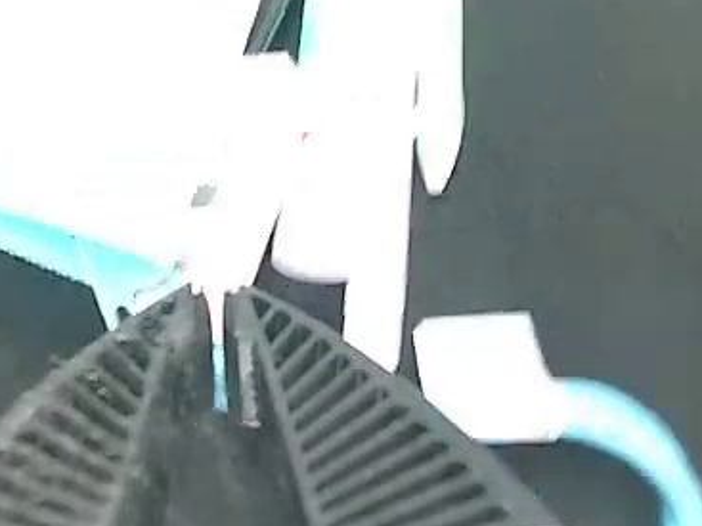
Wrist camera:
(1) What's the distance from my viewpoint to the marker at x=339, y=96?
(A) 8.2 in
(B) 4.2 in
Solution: A
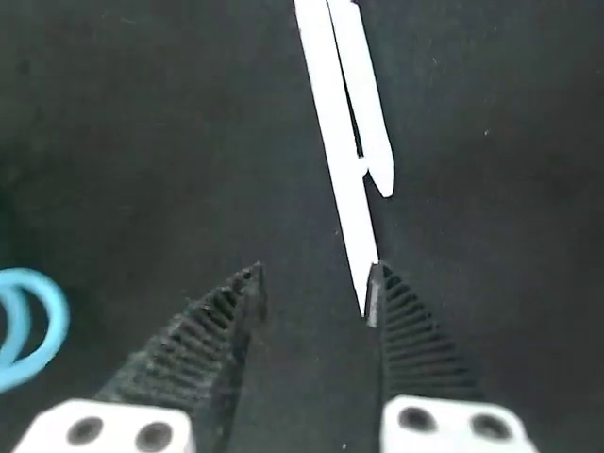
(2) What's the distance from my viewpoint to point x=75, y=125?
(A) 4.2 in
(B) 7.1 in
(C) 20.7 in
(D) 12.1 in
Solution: B
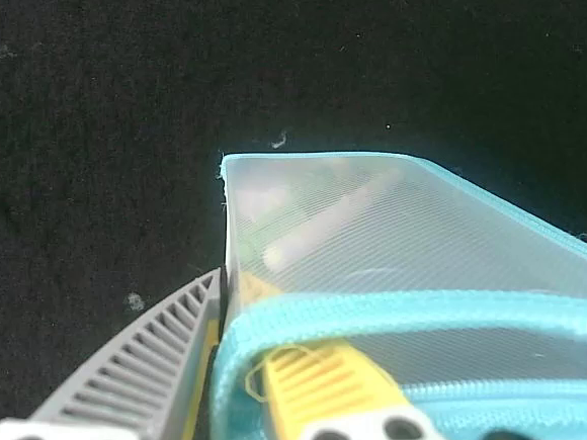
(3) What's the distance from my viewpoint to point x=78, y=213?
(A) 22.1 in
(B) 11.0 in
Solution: B
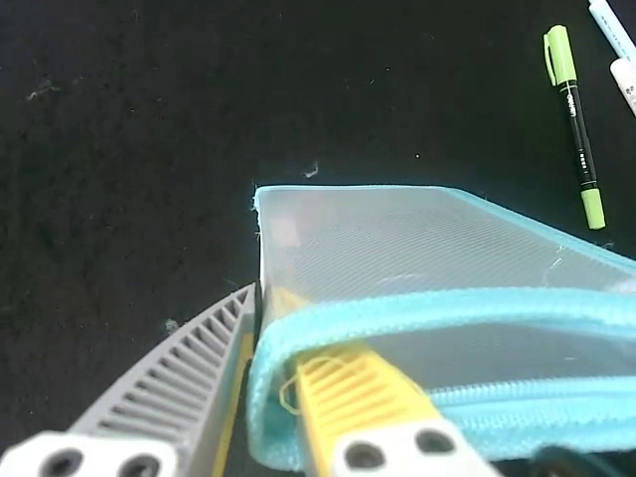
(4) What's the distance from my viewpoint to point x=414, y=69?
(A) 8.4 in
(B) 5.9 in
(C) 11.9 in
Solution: C
